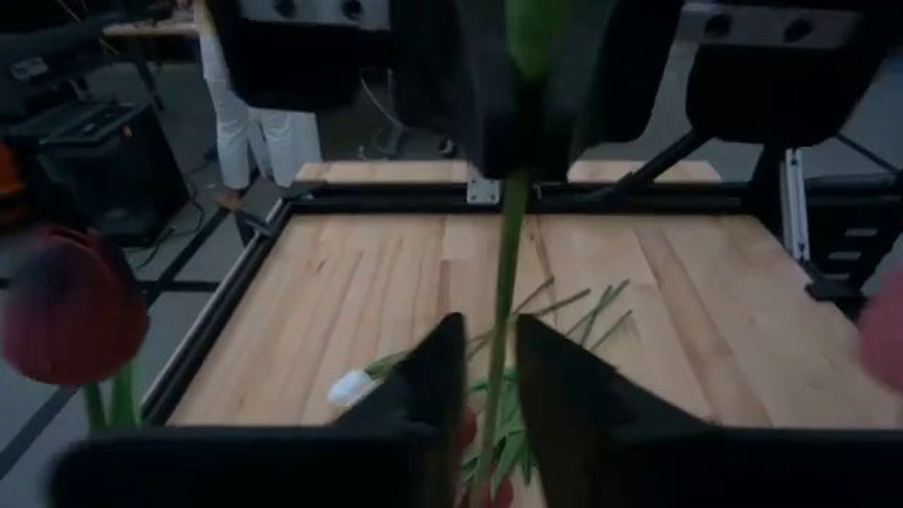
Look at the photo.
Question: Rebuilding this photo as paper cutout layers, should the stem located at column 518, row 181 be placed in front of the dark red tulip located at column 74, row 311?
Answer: Yes.

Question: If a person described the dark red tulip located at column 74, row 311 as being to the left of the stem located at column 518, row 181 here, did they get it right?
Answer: Yes.

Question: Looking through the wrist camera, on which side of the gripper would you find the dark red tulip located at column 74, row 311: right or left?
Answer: Left.

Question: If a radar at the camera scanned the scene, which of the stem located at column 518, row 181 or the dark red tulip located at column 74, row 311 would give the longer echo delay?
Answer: The dark red tulip.

